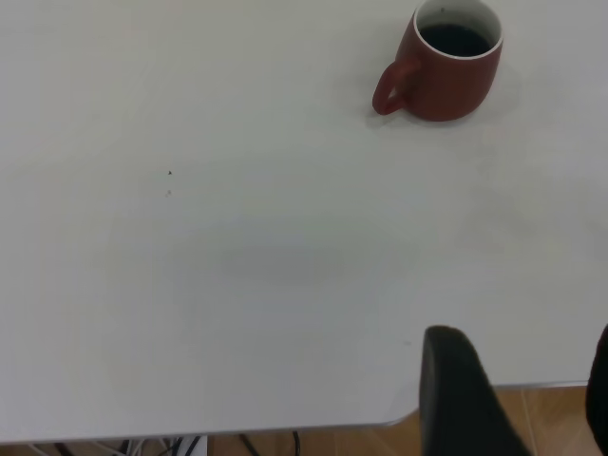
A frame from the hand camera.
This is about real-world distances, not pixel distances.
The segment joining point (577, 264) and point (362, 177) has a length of 20.6 cm.
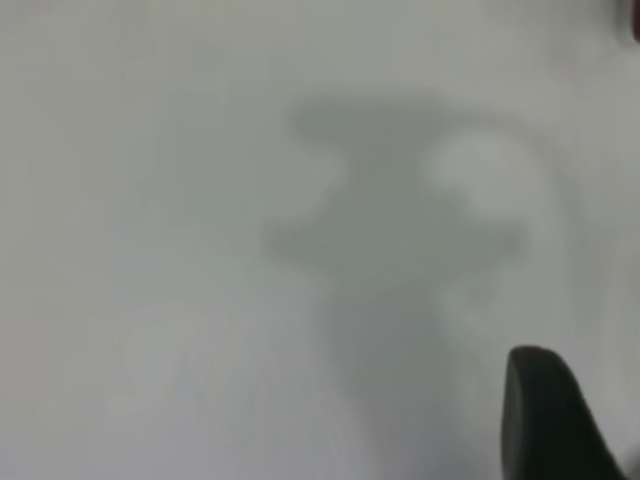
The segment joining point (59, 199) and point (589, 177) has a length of 36.5 cm.
